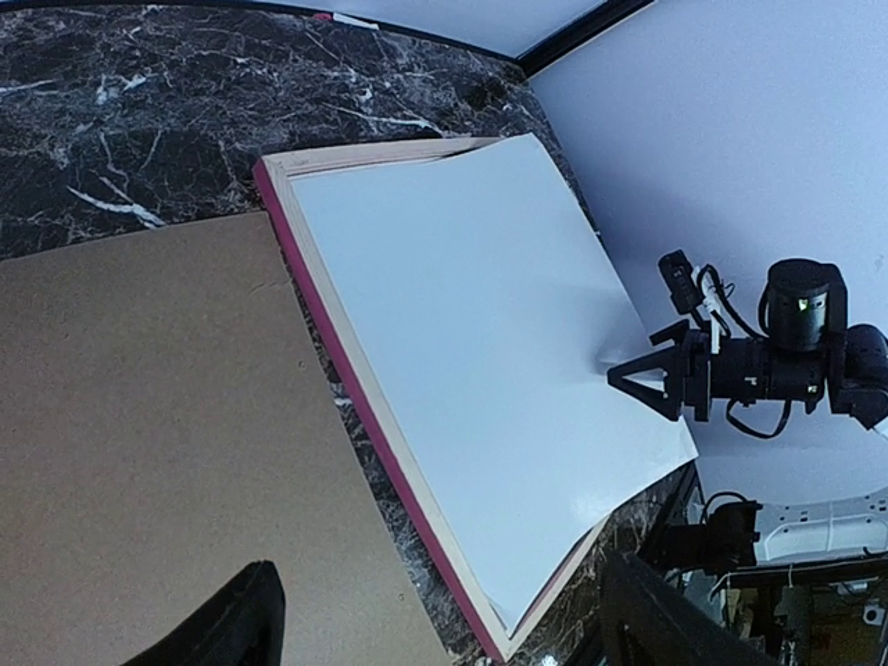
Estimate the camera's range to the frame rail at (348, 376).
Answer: 31.7 centimeters
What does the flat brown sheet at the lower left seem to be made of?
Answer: It seems to be made of cardboard or fiberboard.
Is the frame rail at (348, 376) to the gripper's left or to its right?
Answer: left
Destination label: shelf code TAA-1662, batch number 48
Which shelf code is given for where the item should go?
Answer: TAA-1662
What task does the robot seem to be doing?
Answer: Handling a large white sheet or cover
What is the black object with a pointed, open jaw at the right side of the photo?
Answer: It is a robot arm with a gripper.
